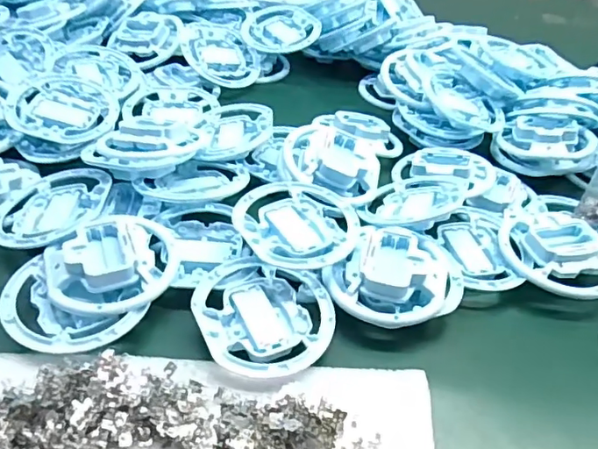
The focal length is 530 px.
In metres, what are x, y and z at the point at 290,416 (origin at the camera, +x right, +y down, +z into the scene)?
(-0.005, 0.124, 0.343)

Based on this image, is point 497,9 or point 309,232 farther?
point 497,9

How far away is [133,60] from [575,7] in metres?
0.918

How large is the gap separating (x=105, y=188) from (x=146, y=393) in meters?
0.205

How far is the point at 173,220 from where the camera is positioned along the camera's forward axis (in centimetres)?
47.6

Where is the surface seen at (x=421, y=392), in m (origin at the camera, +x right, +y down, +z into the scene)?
(0.087, 0.119, 0.376)

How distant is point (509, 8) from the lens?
1.087 metres

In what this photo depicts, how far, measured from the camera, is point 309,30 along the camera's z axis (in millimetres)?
735

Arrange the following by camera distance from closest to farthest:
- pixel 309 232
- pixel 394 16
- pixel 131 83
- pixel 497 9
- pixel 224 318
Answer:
1. pixel 224 318
2. pixel 309 232
3. pixel 131 83
4. pixel 394 16
5. pixel 497 9

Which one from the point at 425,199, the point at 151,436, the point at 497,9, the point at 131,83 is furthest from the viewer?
the point at 497,9

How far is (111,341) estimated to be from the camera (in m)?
0.373

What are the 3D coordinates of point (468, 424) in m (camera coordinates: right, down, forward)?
(0.120, 0.141, 0.374)

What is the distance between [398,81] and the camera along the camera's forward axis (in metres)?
0.660

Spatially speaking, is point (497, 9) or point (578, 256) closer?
point (578, 256)

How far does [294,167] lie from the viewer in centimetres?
51.6

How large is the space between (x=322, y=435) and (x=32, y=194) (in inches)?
13.56

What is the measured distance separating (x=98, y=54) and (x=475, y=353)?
559 mm

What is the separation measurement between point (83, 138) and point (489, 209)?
422 mm

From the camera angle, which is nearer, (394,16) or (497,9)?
(394,16)

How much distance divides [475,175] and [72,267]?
40.0 cm

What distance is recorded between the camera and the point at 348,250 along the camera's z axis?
433mm

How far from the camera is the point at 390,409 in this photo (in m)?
0.362

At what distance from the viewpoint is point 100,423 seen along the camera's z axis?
323 mm
